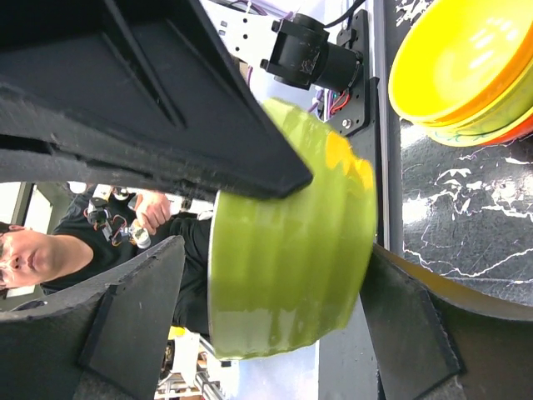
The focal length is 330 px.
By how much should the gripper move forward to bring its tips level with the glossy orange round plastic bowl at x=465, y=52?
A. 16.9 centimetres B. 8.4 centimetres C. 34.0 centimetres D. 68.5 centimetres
A
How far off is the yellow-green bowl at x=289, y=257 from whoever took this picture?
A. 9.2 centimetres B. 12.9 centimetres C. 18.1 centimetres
A
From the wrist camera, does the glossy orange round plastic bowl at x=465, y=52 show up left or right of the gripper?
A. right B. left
A
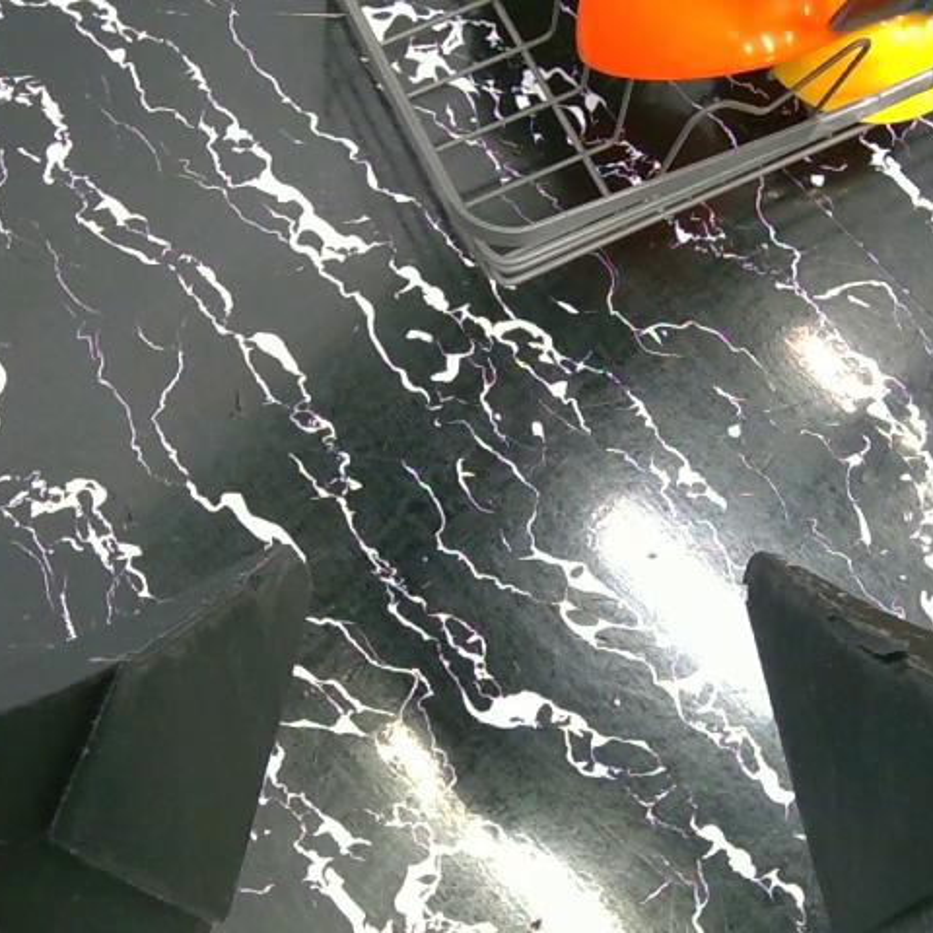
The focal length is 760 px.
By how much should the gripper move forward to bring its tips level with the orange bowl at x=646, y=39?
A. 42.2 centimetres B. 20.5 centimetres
B
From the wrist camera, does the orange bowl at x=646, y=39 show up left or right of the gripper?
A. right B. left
A
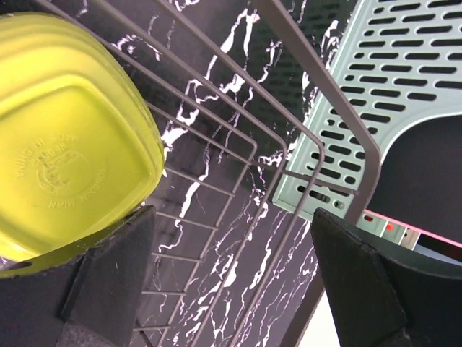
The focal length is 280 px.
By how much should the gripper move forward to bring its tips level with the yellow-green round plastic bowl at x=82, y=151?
0.8 centimetres
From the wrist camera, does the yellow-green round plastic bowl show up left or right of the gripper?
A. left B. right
A
